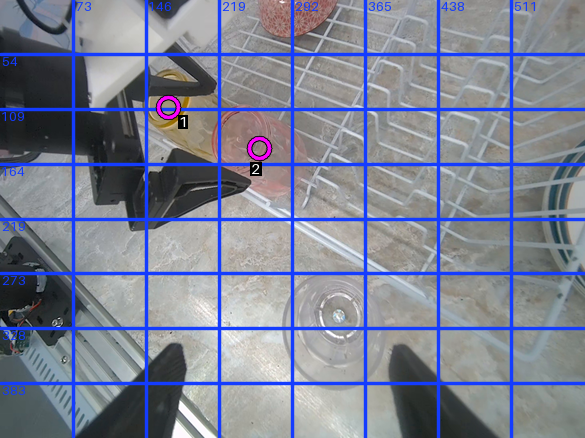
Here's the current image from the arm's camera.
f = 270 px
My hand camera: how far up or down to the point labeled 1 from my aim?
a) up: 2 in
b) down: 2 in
a) up: 2 in
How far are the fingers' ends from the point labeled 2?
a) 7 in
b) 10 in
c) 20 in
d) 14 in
a) 7 in
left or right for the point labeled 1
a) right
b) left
b) left
